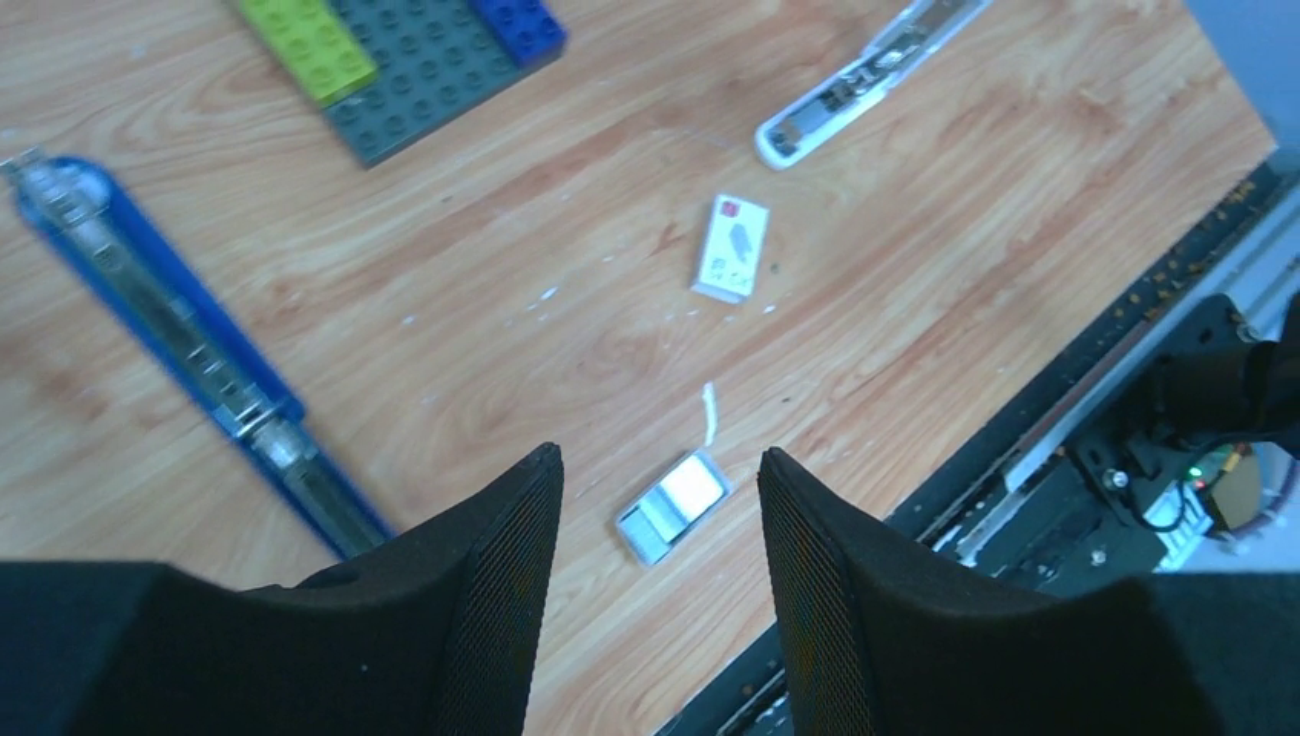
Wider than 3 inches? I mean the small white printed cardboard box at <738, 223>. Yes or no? no
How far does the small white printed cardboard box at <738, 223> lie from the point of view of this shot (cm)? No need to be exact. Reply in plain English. Along the camera's viewing axis, the small white printed cardboard box at <738, 223> is 37 centimeters out.
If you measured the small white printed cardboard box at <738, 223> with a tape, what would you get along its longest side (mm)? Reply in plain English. From one end to the other, the small white printed cardboard box at <738, 223> is roughly 58 millimeters.
